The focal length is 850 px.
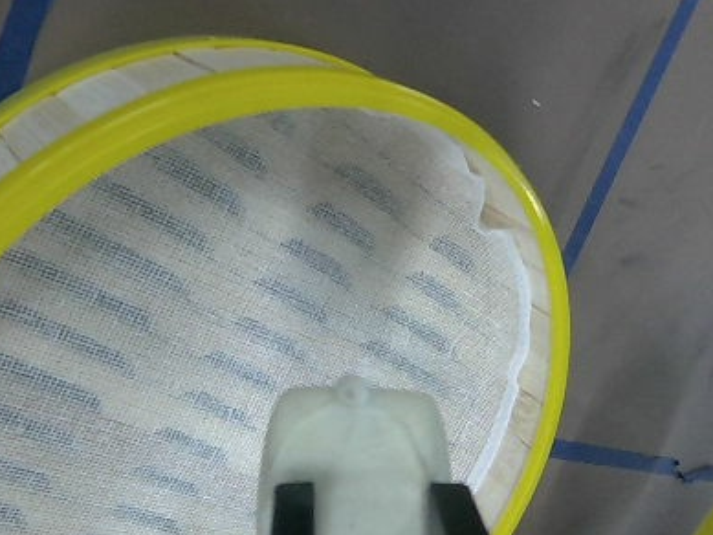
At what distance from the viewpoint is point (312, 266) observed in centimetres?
26.9

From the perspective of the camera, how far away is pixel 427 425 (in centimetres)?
18.5

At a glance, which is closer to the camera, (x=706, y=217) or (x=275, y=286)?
(x=275, y=286)

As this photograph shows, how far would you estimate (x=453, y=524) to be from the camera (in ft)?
0.469

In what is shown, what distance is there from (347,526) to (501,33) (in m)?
0.205

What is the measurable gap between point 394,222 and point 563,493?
0.221 metres

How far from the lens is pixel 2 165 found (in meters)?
0.195

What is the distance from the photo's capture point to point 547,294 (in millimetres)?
297

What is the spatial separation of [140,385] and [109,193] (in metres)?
0.060

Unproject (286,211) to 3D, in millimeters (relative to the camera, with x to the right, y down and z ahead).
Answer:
(-21, -17, 258)

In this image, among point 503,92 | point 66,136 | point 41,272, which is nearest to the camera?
point 66,136

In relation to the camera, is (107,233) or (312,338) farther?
(312,338)

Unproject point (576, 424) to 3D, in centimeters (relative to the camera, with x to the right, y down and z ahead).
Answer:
(10.5, 7.5, 41.8)

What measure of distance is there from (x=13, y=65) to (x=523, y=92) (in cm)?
18.7

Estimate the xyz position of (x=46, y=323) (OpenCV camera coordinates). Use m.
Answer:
(-0.085, 0.015, 0.229)

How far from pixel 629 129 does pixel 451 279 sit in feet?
0.415

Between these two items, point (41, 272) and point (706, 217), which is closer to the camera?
point (41, 272)

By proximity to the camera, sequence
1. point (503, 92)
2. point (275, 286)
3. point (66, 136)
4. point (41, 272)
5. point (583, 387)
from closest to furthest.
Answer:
point (66, 136)
point (41, 272)
point (275, 286)
point (503, 92)
point (583, 387)

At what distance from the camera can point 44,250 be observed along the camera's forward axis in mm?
222

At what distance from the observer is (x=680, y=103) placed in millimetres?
376

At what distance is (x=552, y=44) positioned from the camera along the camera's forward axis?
0.325m

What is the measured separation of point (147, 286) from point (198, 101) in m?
0.072

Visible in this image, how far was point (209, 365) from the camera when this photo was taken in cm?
26.1
